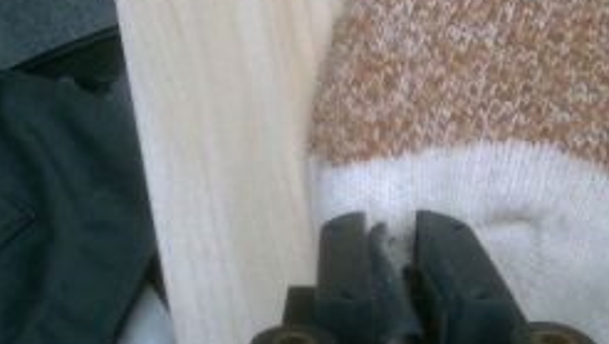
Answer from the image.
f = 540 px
Q1. Depth estimate for point <298, 115>, please. Answer in millimeters.
A1. 142

Q2. What's the z-distance of point <565, 293> from the camera in millimeters?
A2. 99

Q3. What's the distance between point <226, 283> and point <298, 115> in millimeters?
A3. 47

Q4. does point <399, 199> exceed 60 mm in distance from the camera
A4. yes

Q5. Which of these two is further from the camera: point <226, 283>, point <431, 258>?
A5. point <226, 283>

Q6. Along the viewing direction, how far away is point <25, 263> in millimeters?
A6. 220

